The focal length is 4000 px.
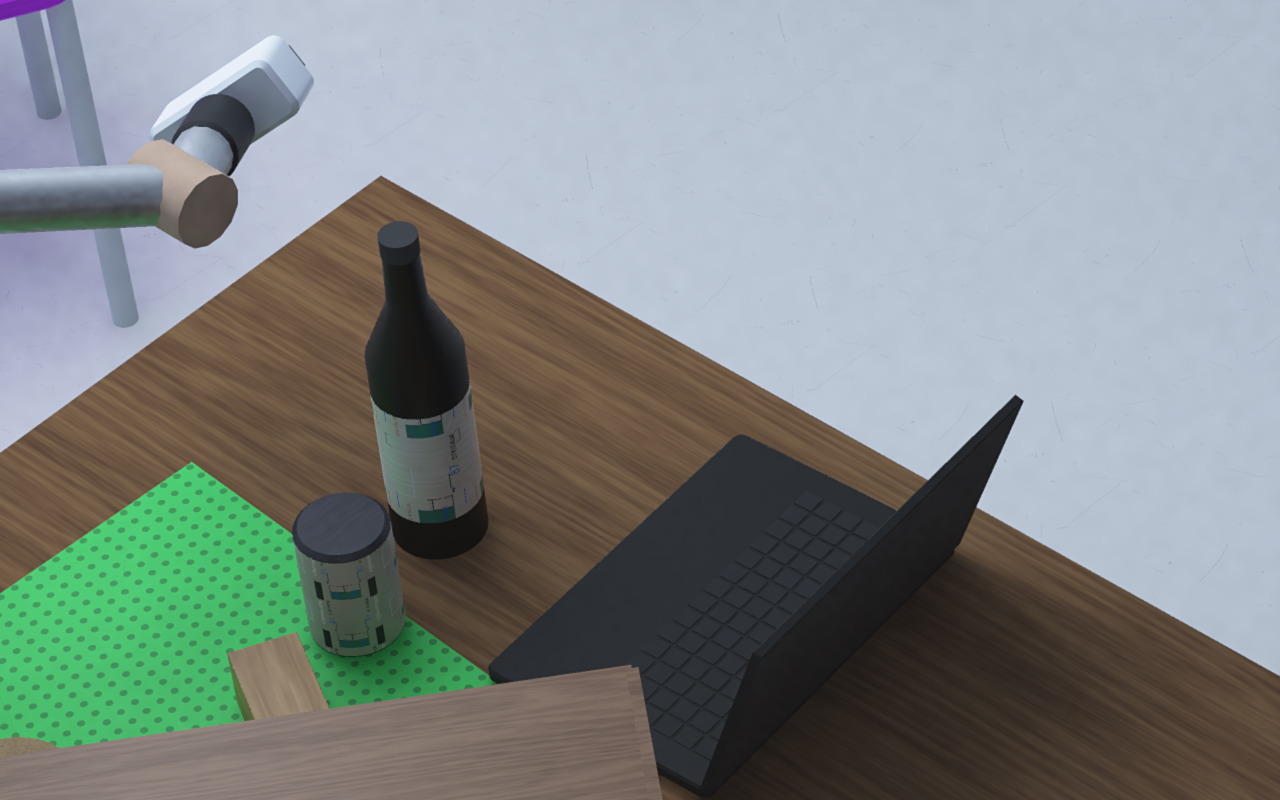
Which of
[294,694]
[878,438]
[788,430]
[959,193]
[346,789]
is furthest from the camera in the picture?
[959,193]

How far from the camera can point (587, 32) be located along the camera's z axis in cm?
456.4

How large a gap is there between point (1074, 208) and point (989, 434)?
1.431m

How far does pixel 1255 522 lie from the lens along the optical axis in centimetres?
392.0

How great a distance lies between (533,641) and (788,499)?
24.0 centimetres

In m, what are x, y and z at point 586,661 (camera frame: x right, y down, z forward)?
(-0.040, 0.196, 2.994)

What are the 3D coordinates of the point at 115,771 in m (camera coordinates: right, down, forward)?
(-0.350, 0.248, 2.666)

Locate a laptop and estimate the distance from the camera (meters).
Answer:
(742,587), 3.038 meters

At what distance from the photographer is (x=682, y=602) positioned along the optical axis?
3032mm

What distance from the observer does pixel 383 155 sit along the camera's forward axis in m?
4.428

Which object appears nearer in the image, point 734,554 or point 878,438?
point 734,554

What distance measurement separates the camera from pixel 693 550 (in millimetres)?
3072

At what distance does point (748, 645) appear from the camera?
117.84 inches

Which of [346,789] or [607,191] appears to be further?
[607,191]

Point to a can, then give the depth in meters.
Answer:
[349,574], 2.965 meters

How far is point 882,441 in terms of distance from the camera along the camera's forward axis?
13.256 feet

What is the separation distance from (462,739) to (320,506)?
14.99 inches

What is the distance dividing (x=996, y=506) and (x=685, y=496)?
2.967 ft

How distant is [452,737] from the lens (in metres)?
2.667
